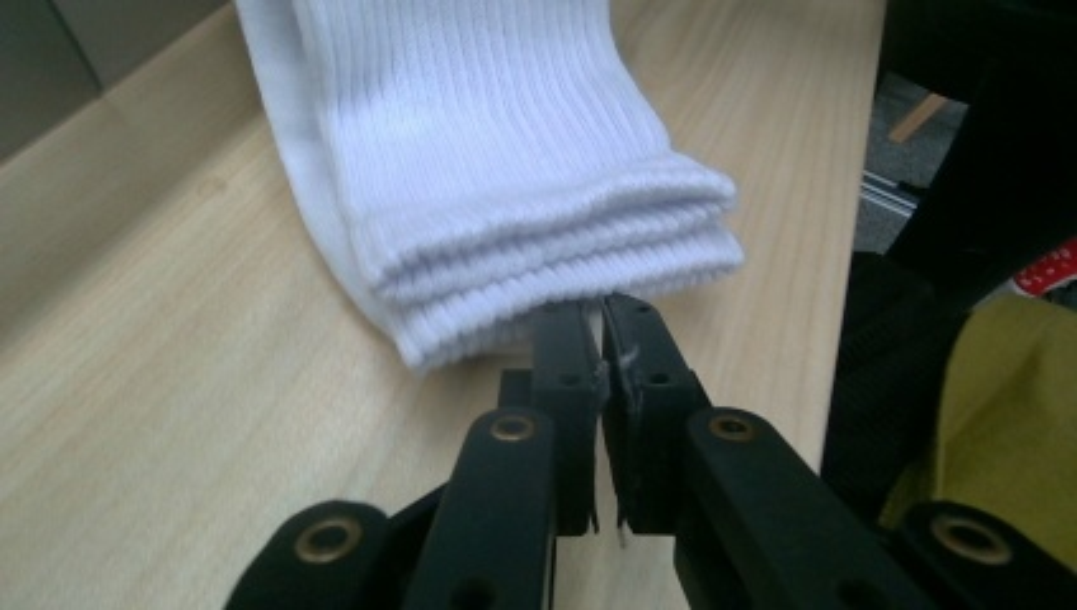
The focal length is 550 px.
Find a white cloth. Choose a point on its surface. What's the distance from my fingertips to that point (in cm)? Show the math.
Where the fingertips would meet: at (586, 341), depth: about 11.4 cm
White cloth: at (499, 191), depth: about 10.0 cm
Ahead = object depth - fingertip depth = 10.0 - 11.4 = -1.4 cm
Right of the fingertips: about -1.7 cm
Down from the fingertips: about -2.8 cm
Distance = sqrt(ahead^2 + right^2 + down^2) = sqrt((-1.4)^2 + (-1.7)^2 + (-2.8)^2) = 3.6 cm
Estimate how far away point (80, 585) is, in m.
0.09
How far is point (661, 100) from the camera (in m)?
0.17
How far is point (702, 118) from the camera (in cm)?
17.4
